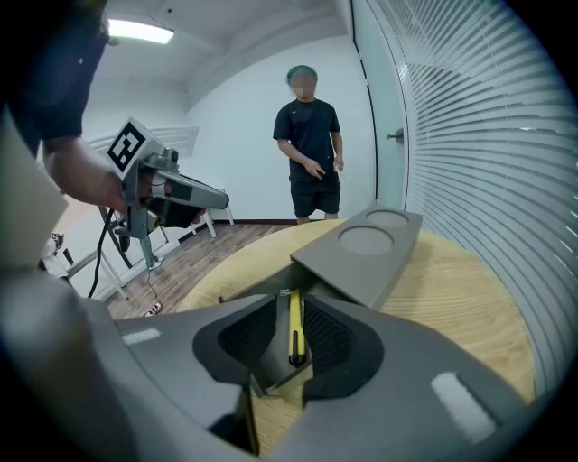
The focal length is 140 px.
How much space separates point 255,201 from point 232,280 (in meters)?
1.99

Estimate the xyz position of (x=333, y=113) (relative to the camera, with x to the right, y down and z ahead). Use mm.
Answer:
(326, -862, 811)

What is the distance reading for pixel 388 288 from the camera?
11.3 cm

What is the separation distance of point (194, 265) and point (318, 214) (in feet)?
5.64

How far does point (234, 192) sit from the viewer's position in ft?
7.20

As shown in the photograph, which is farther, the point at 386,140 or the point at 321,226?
the point at 386,140

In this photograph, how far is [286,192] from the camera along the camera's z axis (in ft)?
5.91

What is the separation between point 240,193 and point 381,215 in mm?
2232

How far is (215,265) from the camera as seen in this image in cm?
144.2

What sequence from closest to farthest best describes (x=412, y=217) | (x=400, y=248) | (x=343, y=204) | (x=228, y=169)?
(x=400, y=248) → (x=412, y=217) → (x=343, y=204) → (x=228, y=169)

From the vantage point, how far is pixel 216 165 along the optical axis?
6.799 ft

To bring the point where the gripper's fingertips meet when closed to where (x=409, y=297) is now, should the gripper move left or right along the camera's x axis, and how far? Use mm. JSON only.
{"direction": "right", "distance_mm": 167}

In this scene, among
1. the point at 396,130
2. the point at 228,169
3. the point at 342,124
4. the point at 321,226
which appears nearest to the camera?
the point at 321,226

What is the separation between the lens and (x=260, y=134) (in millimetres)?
1541

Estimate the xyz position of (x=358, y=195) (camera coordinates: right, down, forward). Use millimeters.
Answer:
(786, -380, 1434)

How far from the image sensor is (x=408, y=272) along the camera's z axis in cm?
17.0

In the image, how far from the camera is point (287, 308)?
6.16 inches

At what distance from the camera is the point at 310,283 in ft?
0.61

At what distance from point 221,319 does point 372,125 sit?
168.4cm

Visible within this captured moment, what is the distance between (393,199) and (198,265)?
2.09 m

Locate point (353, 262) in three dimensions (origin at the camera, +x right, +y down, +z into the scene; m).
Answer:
(0.067, 0.036, 0.134)

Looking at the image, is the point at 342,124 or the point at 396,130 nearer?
the point at 396,130

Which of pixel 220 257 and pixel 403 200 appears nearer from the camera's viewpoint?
pixel 403 200

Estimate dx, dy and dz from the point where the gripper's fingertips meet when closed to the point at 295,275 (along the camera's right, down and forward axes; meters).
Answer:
(0.015, 0.009, 0.067)

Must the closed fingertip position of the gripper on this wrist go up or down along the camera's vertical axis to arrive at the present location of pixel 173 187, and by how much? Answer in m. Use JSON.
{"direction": "up", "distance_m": 0.103}

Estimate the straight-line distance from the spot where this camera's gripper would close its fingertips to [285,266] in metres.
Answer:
0.06

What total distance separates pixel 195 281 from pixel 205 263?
1.006 feet
